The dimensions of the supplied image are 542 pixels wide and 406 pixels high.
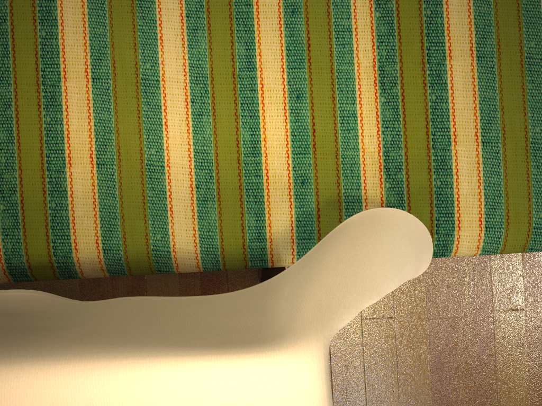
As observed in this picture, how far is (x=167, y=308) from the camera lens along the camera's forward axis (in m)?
0.70

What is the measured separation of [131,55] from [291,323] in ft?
2.10

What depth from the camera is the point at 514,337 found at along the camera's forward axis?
1.27 meters

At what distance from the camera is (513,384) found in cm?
127

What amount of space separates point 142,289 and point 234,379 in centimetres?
82

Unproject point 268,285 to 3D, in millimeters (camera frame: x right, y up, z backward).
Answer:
(-5, -130, -744)

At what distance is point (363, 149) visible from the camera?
93 cm

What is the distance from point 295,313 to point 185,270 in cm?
43

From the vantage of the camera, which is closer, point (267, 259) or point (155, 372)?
point (155, 372)

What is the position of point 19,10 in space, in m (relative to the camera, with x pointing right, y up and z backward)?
(-0.50, 0.38, -0.92)

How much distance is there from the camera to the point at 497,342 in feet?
4.18

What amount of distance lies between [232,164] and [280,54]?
24 centimetres

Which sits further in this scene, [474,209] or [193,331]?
[474,209]

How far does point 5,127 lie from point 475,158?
0.93 meters

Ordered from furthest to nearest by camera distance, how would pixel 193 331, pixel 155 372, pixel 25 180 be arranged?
1. pixel 25 180
2. pixel 193 331
3. pixel 155 372

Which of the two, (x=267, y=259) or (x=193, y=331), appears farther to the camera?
(x=267, y=259)

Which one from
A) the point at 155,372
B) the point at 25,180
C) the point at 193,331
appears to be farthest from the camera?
the point at 25,180

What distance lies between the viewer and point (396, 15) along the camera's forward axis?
0.93 m

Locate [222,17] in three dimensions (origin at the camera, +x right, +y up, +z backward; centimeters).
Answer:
(-10, 37, -93)

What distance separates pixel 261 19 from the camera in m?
0.93

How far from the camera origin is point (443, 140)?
928mm

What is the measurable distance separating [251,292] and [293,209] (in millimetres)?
240

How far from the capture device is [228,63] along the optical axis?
0.93 meters
